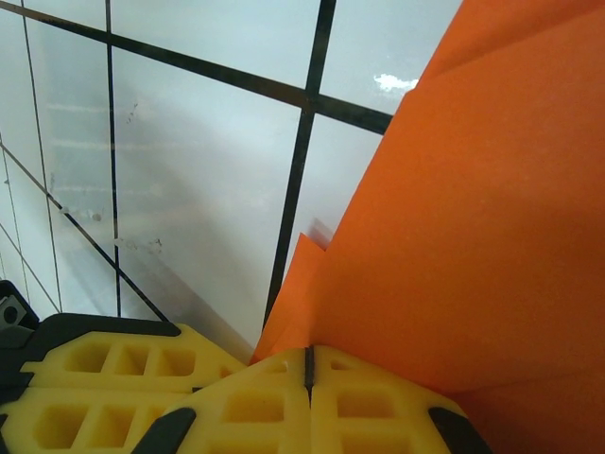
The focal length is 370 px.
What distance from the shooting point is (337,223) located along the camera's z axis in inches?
3.25

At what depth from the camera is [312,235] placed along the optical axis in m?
0.09

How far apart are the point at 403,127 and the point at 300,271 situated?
0.04m

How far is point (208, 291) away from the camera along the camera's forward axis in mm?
126

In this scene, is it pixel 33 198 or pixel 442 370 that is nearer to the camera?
pixel 442 370

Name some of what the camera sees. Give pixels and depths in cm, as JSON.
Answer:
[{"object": "paper", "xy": [473, 235], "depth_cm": 5.9}]

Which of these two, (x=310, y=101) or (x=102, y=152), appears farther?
(x=102, y=152)

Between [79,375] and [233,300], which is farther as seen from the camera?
[233,300]

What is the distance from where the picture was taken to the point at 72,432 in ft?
0.30

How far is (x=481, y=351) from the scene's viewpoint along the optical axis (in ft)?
0.20

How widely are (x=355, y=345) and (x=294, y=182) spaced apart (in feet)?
0.13

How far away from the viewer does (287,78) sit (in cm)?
8.3

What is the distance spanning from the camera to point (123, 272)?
0.572 ft

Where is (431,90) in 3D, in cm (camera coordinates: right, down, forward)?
(2.1, -2.2, 5.9)

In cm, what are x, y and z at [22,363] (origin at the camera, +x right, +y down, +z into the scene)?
(-7.3, 3.5, 9.7)

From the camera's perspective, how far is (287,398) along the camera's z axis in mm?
67

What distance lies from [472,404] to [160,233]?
116 mm

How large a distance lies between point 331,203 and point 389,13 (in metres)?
0.04
